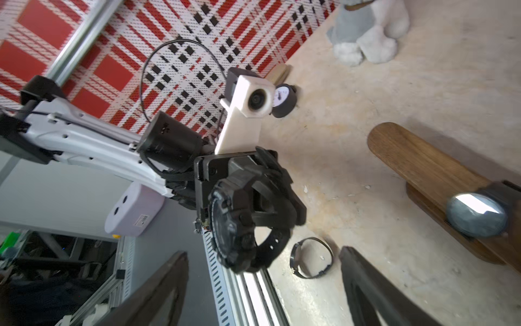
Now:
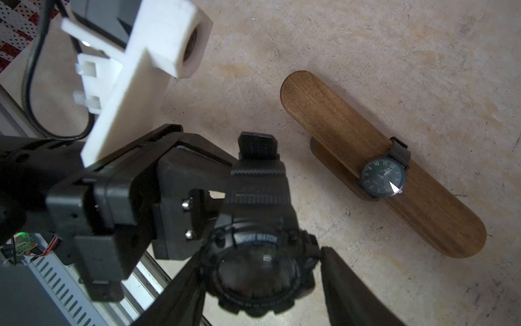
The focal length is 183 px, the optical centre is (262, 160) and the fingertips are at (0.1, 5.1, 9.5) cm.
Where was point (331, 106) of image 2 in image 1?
[414, 148]
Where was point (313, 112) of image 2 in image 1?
[395, 153]
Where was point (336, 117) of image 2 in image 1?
[419, 156]
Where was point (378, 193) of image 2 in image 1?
[473, 233]
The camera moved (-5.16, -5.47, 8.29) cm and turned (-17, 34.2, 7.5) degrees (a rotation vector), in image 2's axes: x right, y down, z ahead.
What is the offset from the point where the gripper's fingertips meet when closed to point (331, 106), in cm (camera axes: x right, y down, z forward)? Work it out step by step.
Match in image 1: (414, 148)
Lens distortion: small
With the camera's turn undone = (414, 148) rotated by (17, -34.2, -7.5) degrees = (278, 89)
Shift in x = 278 - 331 = -53 px
Pixels from centre = 278 - 262 = 16 px
Depth = (focal length * move right - pixels from centre * move ahead) / shift = (183 * (-5.16) - 16 * 8.29) / (-53) = (-944.28 - 132.64) / (-53) = -1076.92 / (-53) = 20.3 cm
Right of the camera ≈ 7.8 cm
Down from the camera ≈ -5.6 cm
Offset = (right, down, depth) - fingertips = (7.8, -5.6, 20.3) - (0.1, 5.1, 9.5) = (7.7, -10.7, 10.8) cm
Is that point where the fingertips would close? no
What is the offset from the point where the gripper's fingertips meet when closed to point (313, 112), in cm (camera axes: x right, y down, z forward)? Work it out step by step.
Match in image 1: (395, 153)
Lens distortion: small
With the camera's turn undone = (395, 153) rotated by (17, -34.2, -7.5) degrees = (266, 93)
Shift in x = 266 - 313 = -47 px
Pixels from centre = 266 - 262 = 4 px
Depth = (focal length * move right - pixels from centre * move ahead) / shift = (183 * (-5.16) - 4 * 8.29) / (-47) = (-944.28 - 33.16) / (-47) = -977.44 / (-47) = 20.8 cm
Right of the camera ≈ 5.8 cm
Down from the camera ≈ -5.0 cm
Offset = (right, down, depth) - fingertips = (5.8, -5.0, 20.8) - (0.1, 5.1, 9.5) = (5.7, -10.1, 11.3) cm
Is that point where the fingertips would close? no
